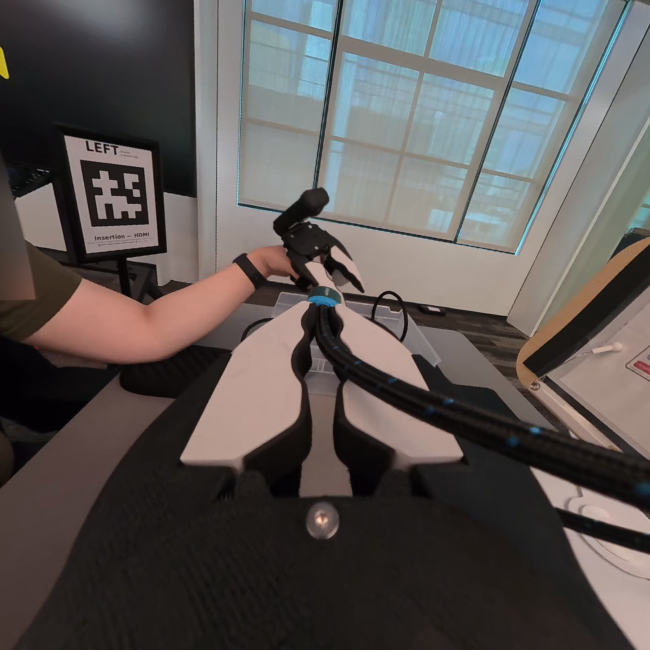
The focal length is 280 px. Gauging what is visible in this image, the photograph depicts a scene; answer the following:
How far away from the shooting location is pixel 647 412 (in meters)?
0.267

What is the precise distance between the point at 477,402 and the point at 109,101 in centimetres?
166.9

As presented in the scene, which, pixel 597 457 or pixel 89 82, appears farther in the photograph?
pixel 89 82

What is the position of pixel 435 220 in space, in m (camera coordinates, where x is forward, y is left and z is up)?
(2.910, -1.134, 1.077)

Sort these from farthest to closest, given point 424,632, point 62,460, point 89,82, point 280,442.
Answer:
point 89,82 > point 62,460 > point 280,442 > point 424,632

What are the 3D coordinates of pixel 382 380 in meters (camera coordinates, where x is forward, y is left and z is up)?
(0.076, -0.015, -0.015)

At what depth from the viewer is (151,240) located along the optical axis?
0.868 m

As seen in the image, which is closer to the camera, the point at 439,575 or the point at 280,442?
the point at 439,575

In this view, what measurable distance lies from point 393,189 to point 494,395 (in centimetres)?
266.1

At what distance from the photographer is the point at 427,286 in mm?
3142

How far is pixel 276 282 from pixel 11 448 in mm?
2708

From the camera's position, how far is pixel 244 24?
216.2 cm

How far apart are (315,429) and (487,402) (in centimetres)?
35.4

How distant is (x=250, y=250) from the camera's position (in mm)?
2858

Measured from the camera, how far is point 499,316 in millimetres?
3413

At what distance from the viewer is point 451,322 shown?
2.998 m

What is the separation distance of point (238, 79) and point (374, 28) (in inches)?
45.69

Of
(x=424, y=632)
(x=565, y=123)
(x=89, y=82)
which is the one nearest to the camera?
(x=424, y=632)

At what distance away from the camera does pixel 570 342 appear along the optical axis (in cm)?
35.8

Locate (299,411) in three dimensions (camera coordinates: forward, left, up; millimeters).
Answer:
(75, 7, -23)

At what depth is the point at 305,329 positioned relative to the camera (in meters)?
0.109

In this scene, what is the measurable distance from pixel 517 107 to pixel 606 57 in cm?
70.6

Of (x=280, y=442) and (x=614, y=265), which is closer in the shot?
(x=280, y=442)
